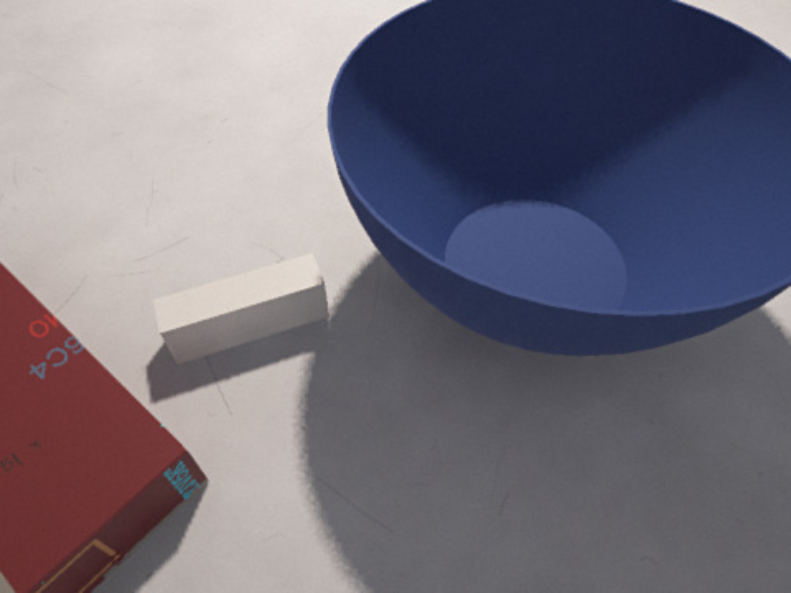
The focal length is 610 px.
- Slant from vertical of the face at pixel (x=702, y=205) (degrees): 34
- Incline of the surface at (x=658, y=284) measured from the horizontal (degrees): 50
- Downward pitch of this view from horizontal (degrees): 54
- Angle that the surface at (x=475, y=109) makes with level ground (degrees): 59
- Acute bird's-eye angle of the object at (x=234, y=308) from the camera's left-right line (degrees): 22
